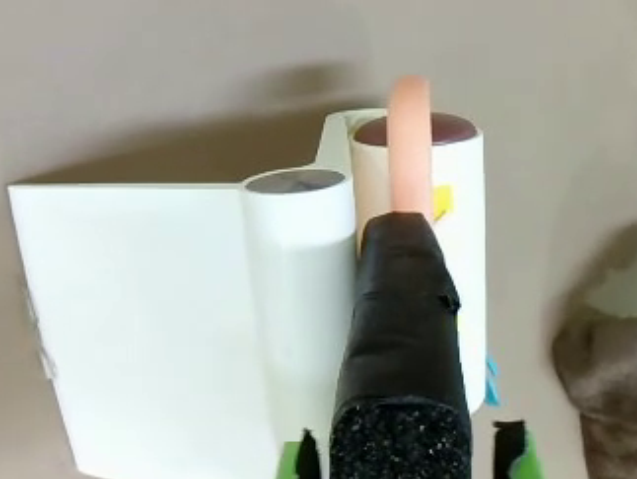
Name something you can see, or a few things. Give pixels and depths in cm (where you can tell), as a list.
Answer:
- lint roller (430,239)
- white stand (160,336): 19.8 cm
- black foam-covered handle (397,395): 10.0 cm

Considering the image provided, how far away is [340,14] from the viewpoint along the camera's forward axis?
0.25m

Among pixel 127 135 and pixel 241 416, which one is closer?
pixel 241 416

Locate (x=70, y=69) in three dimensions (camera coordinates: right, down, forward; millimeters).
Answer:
(-77, -52, 209)

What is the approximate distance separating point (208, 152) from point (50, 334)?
0.261 feet

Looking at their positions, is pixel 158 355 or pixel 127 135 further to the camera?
pixel 127 135

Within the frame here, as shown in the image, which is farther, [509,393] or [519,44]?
[509,393]

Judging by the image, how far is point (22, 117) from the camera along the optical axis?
0.669ft

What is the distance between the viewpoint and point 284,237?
15.4 cm

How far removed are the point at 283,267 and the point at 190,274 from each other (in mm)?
40

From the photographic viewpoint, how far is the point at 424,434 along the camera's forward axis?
0.10 m

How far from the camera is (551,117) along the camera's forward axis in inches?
12.66

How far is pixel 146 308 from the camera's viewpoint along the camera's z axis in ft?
0.65

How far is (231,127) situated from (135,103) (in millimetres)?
35

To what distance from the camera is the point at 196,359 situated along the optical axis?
7.69 inches

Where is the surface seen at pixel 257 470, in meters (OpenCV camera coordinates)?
(-0.018, 0.066, 0.199)

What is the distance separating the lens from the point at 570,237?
0.35 m

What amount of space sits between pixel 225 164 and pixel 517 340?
0.18 m
